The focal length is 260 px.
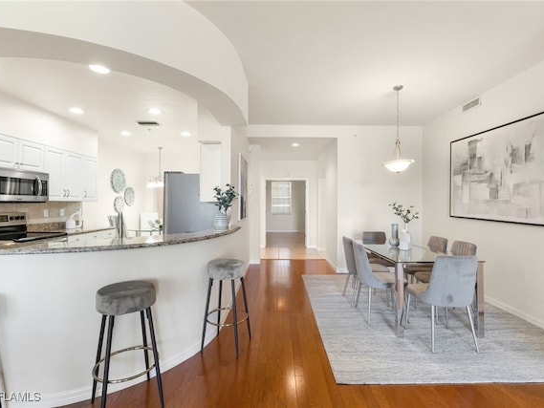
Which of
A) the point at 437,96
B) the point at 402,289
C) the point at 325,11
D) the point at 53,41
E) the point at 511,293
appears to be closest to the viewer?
the point at 53,41

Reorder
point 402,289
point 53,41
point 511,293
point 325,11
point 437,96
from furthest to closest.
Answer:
point 437,96, point 511,293, point 402,289, point 325,11, point 53,41

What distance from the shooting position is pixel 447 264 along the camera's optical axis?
7.28ft

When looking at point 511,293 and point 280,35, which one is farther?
point 511,293

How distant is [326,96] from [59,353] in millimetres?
3725

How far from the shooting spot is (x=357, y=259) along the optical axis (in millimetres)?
2957

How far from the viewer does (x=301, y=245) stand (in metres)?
8.19

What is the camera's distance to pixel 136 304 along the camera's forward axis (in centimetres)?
168

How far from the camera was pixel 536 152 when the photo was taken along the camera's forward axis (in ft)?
8.76

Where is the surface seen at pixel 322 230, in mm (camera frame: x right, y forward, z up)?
(1332, 6812, -696)

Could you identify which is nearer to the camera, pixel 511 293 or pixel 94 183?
pixel 511 293

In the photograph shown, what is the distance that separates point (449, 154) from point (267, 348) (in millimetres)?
3982

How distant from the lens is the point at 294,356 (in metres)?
2.25

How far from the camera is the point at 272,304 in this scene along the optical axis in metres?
3.41

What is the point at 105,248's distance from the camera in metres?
1.79

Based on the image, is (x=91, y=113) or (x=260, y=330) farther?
(x=91, y=113)

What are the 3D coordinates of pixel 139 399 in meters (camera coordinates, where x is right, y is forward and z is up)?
(-0.89, 1.80, -1.32)

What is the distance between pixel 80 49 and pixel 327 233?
17.1 feet

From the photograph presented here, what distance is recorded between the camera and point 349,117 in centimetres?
441

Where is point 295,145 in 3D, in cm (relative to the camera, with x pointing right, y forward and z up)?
(53, 569, 127)

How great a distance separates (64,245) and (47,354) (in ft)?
2.29

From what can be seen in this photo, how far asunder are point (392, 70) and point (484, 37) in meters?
0.80

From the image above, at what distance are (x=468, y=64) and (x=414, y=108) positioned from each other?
50.2 inches
